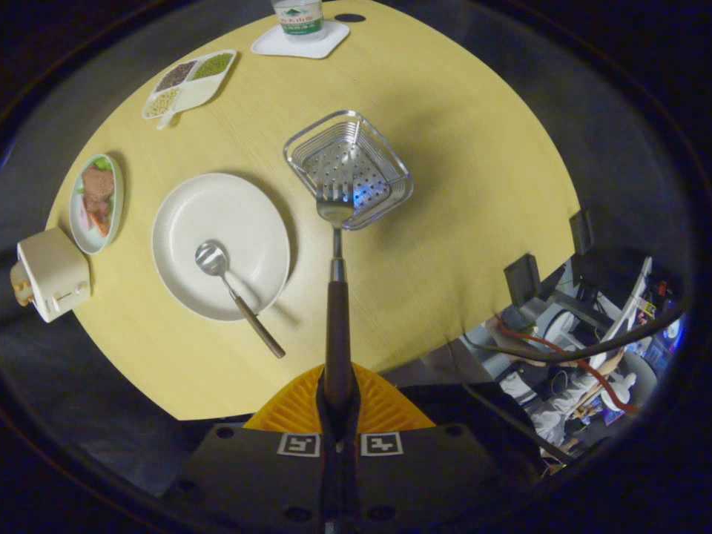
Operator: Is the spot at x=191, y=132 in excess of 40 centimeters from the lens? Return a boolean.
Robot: false
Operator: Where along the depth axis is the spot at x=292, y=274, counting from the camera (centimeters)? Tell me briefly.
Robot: Seen from the camera, the spot at x=292, y=274 lies at a depth of 29.3 centimeters.
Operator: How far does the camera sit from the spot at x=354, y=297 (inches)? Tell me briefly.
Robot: The estimated depth of the spot at x=354, y=297 from the camera is 11.8 inches.
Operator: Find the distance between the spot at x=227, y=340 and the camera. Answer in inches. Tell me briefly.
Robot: From the viewpoint of this photo, the spot at x=227, y=340 is 12.3 inches away.
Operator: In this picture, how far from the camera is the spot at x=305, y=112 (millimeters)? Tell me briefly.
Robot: The camera sees the spot at x=305, y=112 at a depth of 244 millimeters.
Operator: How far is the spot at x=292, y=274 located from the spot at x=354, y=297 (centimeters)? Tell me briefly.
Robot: The distance from the spot at x=292, y=274 to the spot at x=354, y=297 is 8.4 centimeters.
